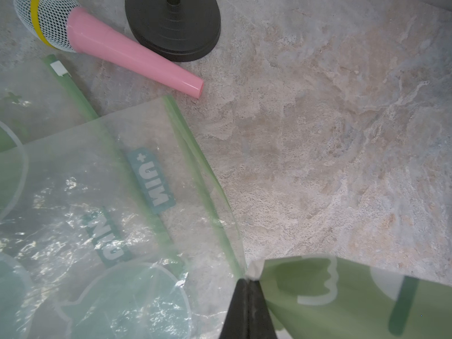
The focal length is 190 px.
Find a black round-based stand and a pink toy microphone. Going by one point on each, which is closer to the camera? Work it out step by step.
Black round-based stand: at (176, 27), depth ≈ 22.5 cm
Pink toy microphone: at (60, 23), depth ≈ 18.0 cm
Depths: 18.0 < 22.5
Answer: pink toy microphone
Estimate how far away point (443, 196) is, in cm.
30.1
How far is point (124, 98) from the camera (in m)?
0.215
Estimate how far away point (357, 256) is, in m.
0.255
